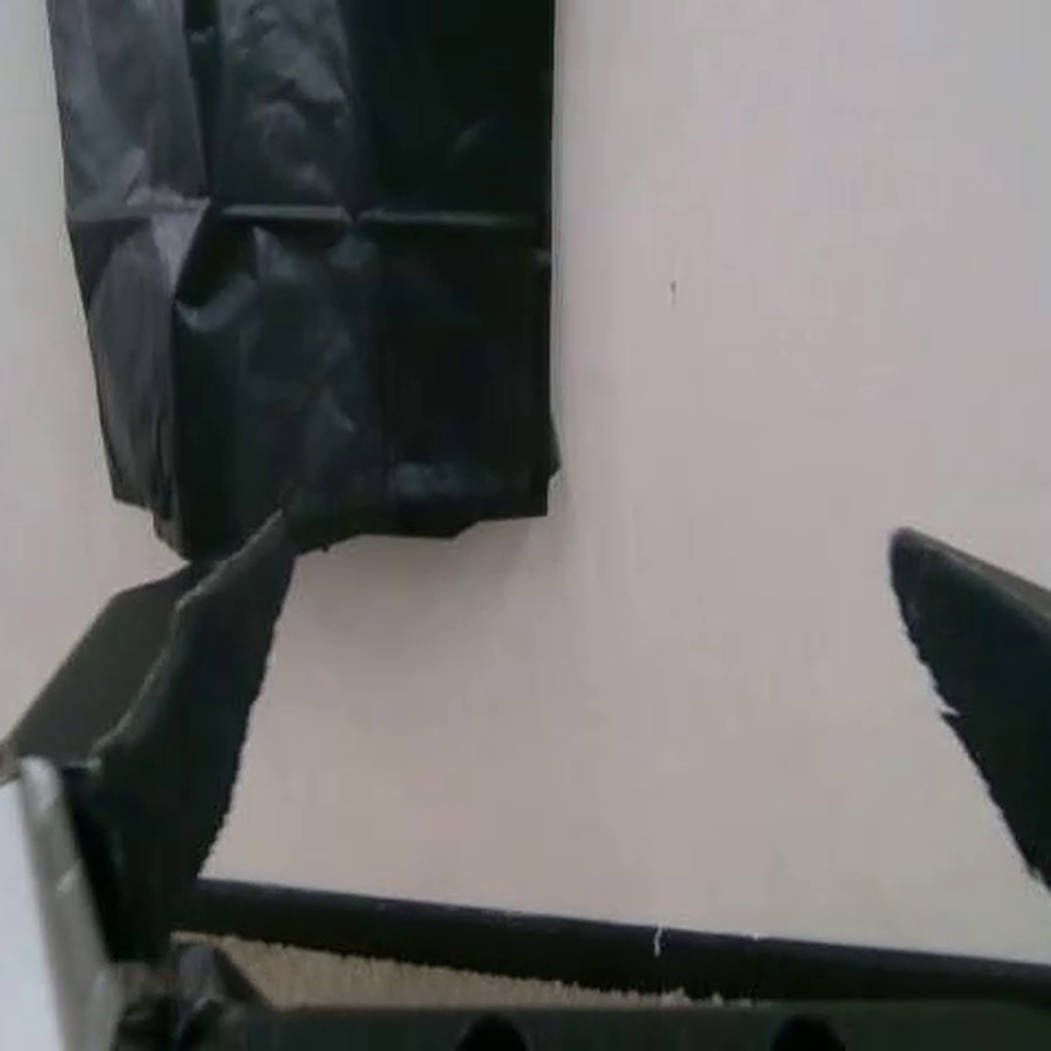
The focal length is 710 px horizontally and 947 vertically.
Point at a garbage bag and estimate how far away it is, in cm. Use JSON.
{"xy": [309, 180], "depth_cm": 36.9}
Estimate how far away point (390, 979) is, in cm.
63.2
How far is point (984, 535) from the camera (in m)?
0.44
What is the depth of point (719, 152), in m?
0.39
